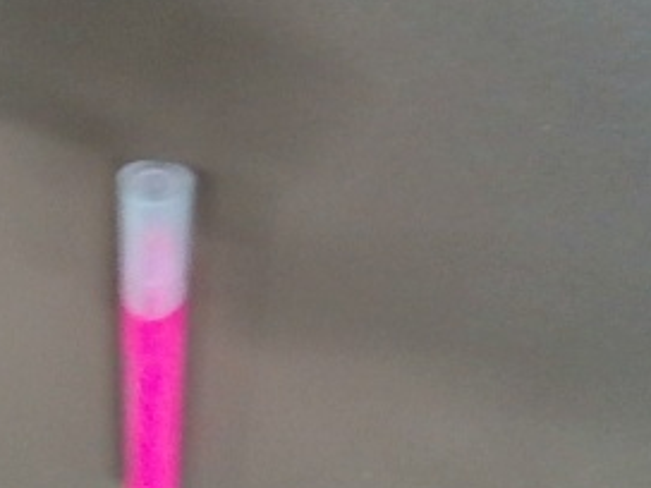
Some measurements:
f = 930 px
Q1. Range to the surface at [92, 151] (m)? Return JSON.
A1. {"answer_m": 0.190}

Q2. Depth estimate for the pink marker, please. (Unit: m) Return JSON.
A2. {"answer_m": 0.225}

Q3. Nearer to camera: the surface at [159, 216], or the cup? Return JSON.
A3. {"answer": null}

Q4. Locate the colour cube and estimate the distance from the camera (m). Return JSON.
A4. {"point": null, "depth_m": null}

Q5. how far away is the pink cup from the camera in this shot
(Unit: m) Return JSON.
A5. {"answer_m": null}

